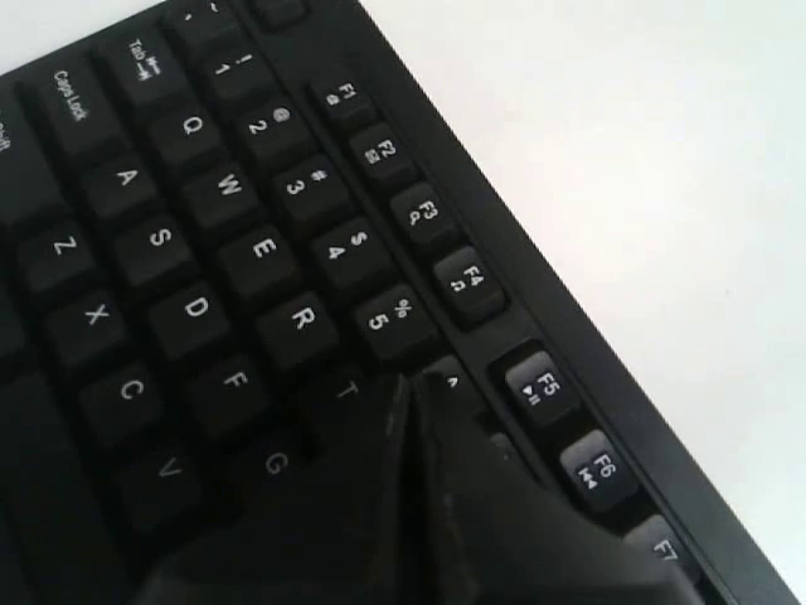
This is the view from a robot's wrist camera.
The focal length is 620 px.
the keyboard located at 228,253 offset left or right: left by 41mm
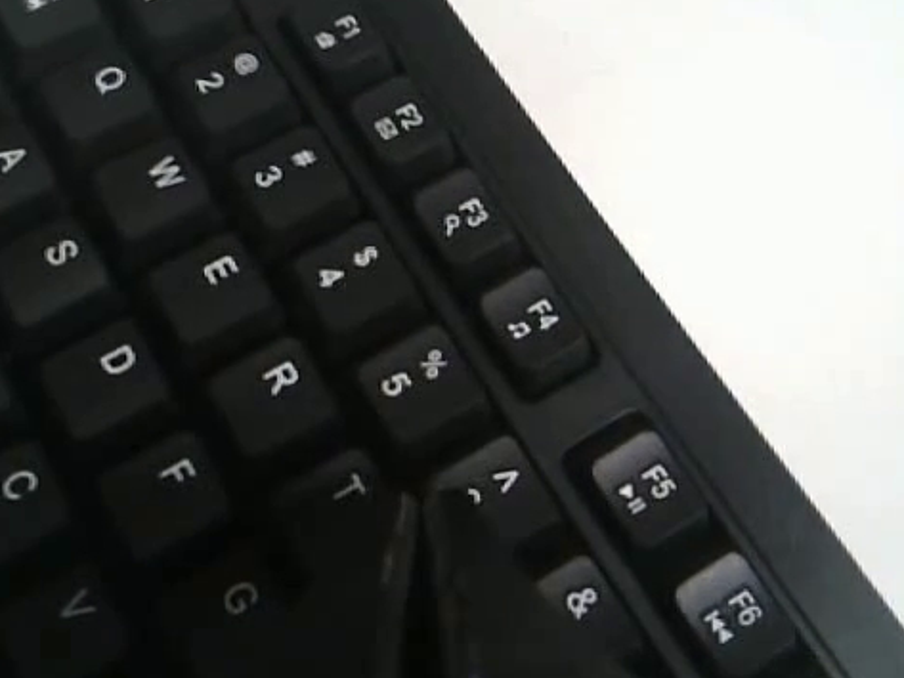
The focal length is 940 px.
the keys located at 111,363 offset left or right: left by 43mm
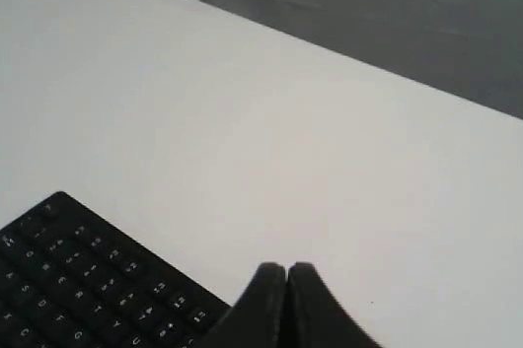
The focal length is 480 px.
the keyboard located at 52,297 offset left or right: left by 154mm
